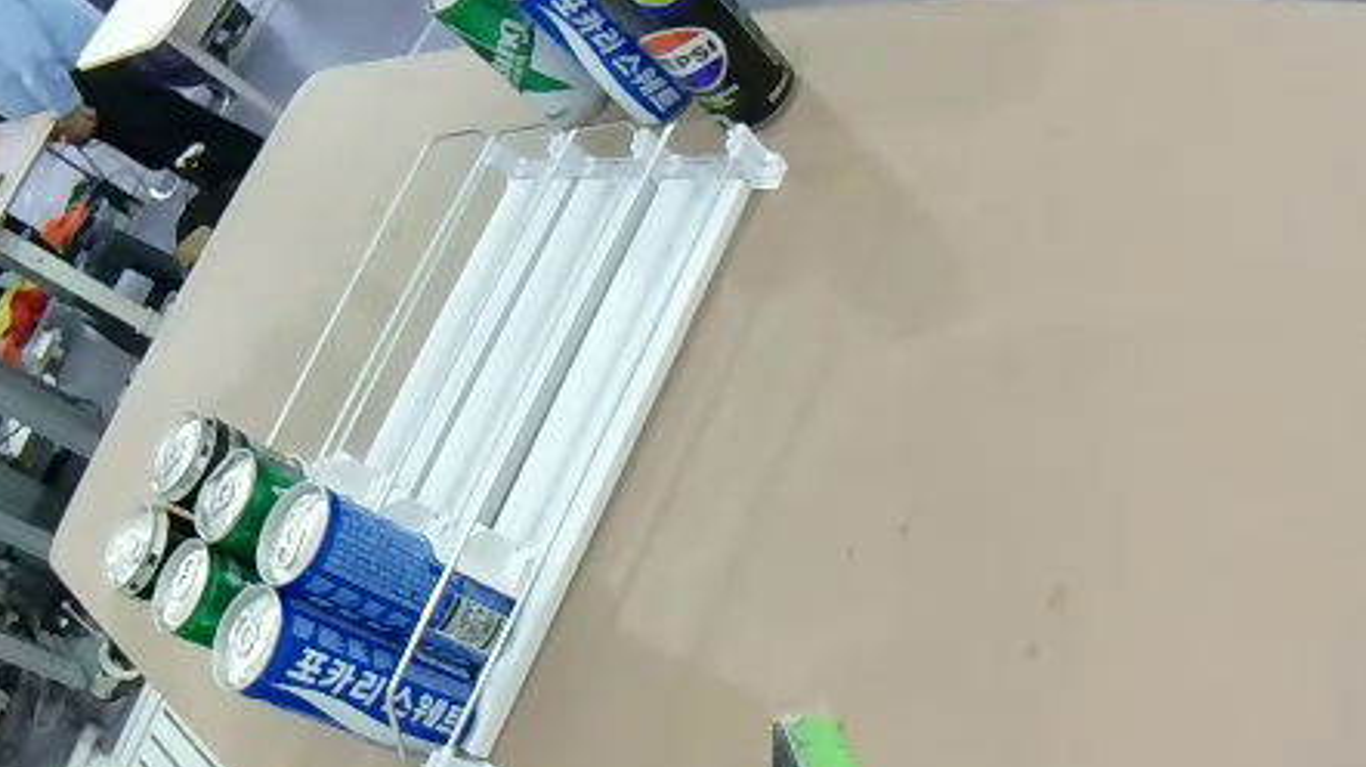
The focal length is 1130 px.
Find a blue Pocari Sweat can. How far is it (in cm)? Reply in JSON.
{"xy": [366, 567], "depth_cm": 51.0}
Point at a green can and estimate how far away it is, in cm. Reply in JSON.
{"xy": [202, 582], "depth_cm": 55.0}
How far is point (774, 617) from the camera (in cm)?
48.9
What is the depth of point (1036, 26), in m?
0.518
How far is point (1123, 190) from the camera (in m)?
0.450
